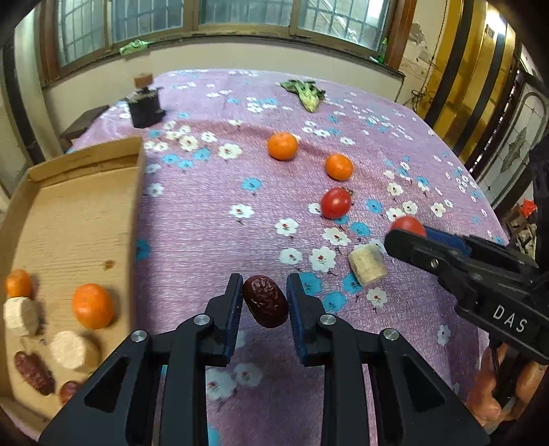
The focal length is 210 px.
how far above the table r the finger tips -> Around 3 centimetres
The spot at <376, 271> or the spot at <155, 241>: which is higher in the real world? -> The spot at <376, 271>
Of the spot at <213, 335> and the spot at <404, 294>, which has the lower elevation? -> The spot at <404, 294>
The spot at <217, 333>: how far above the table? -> Around 7 centimetres
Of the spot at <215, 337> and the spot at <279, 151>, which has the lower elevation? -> The spot at <279, 151>
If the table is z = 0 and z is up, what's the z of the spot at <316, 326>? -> Around 7 centimetres
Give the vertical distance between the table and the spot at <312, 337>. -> Around 7 centimetres
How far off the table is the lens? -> Around 15 centimetres
